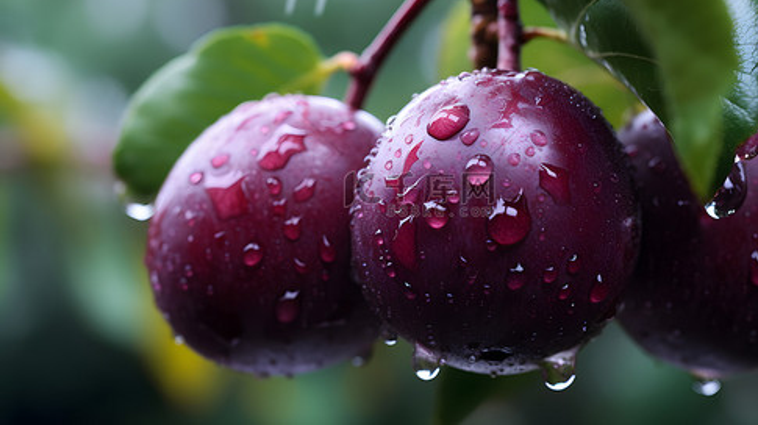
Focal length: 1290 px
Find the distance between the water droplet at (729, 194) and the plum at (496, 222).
39 mm
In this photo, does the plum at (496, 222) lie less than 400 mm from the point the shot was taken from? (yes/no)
yes
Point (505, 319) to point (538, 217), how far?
17 mm
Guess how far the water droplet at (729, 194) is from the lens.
211 mm
